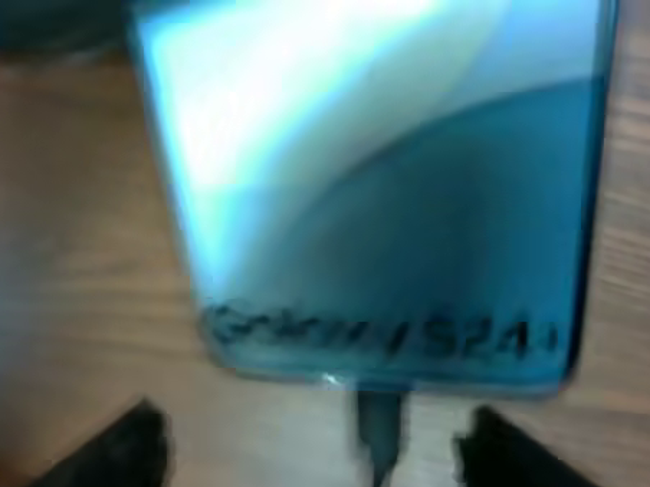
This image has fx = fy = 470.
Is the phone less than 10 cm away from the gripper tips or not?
Yes.
